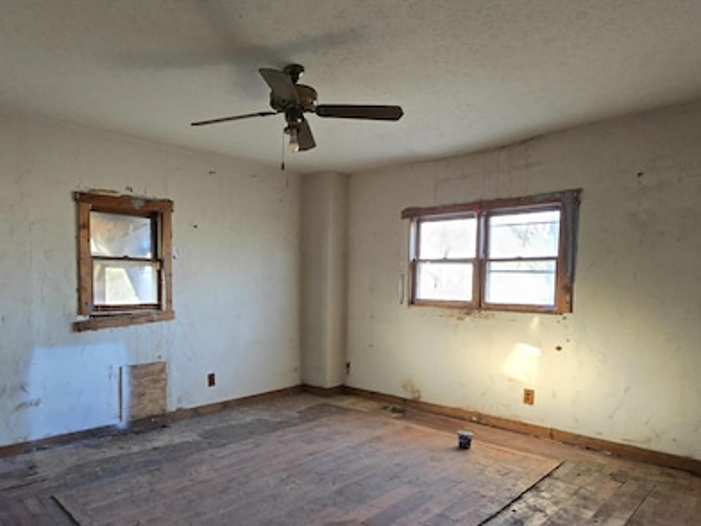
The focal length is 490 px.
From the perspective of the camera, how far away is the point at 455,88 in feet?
11.1

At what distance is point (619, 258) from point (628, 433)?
1.33 m

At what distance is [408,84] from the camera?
10.8ft

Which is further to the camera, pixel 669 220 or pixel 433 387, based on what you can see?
pixel 433 387

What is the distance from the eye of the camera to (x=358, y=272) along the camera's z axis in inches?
222

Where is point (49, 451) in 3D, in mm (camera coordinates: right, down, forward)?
(-2279, 1422, 3276)

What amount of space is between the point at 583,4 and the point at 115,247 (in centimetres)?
350

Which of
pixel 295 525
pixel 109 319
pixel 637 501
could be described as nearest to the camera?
pixel 295 525

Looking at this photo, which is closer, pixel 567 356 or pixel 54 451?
pixel 54 451

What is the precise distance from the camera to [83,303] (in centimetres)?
366

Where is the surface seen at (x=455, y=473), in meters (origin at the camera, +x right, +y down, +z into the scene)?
(0.70, 1.46, 3.40)

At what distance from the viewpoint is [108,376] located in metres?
3.81

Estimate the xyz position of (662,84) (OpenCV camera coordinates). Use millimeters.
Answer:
(1880, -1065, 3536)

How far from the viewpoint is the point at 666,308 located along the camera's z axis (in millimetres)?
3927

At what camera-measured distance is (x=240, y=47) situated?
2.65 meters

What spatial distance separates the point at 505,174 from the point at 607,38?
6.19ft

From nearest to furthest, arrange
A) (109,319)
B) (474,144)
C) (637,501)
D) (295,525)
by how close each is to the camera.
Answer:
(295,525) → (637,501) → (109,319) → (474,144)

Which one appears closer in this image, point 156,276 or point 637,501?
point 637,501

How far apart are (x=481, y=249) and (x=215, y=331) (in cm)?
265

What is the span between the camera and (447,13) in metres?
2.50

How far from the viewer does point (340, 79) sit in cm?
314

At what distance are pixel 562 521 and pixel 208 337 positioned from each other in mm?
3268

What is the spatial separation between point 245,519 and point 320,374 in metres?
3.07
